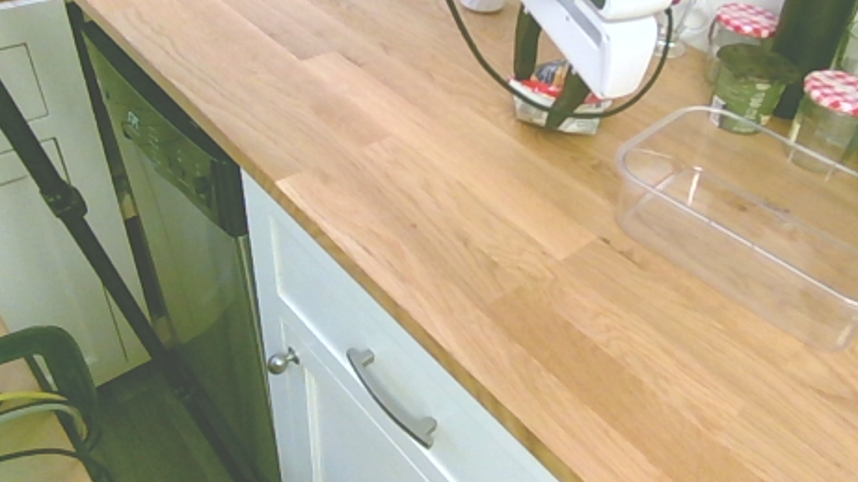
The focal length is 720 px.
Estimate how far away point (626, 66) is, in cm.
60.1
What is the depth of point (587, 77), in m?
0.63
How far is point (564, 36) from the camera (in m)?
0.65
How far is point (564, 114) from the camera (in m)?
0.70
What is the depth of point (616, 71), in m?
0.60
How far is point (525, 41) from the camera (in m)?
0.73
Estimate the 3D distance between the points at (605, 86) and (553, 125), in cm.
11.3
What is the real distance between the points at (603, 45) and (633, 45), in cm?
2.4
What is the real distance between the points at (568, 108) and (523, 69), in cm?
9.2
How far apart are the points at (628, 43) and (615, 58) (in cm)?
1.6
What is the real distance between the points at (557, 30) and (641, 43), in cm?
9.2
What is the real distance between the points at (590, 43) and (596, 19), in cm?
3.3
